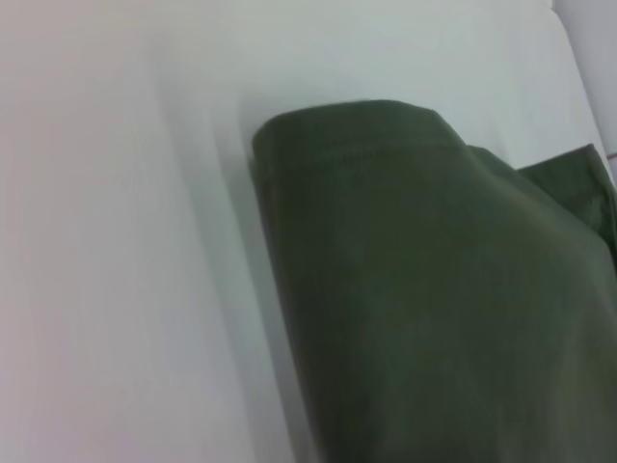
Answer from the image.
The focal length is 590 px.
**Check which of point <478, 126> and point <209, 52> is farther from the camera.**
Point <478, 126>

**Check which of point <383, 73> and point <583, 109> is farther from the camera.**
Point <583, 109>

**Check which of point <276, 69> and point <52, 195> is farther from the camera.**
Point <276, 69>

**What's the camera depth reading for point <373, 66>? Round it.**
~32 centimeters

